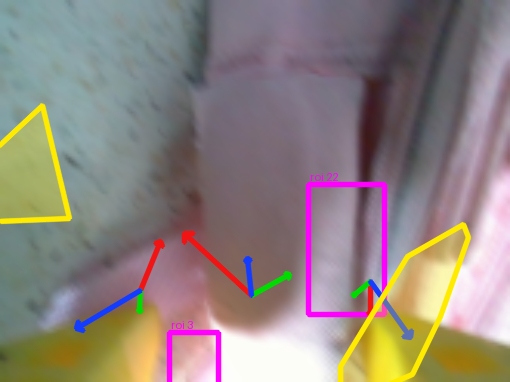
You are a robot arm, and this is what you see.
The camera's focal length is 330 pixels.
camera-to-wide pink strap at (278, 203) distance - 0.075m
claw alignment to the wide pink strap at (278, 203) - Right: 0.004m / up: 0.038m
